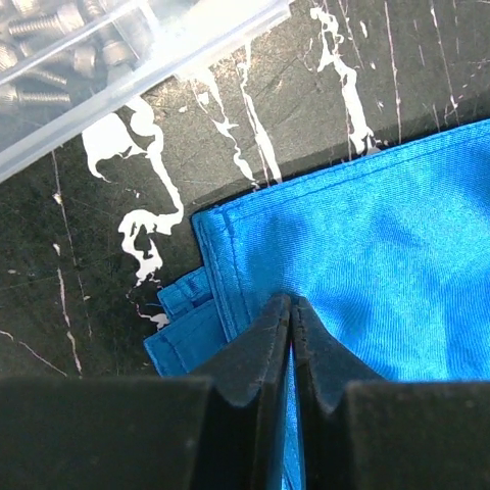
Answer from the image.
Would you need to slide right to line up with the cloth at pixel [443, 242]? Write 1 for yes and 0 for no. 1
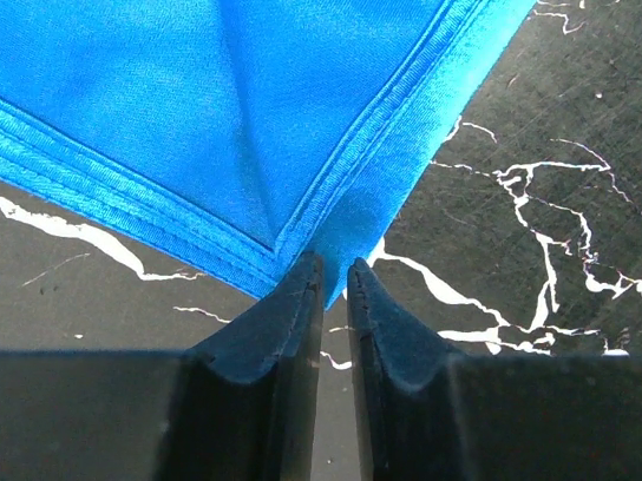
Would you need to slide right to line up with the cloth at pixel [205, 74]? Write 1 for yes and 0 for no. 0
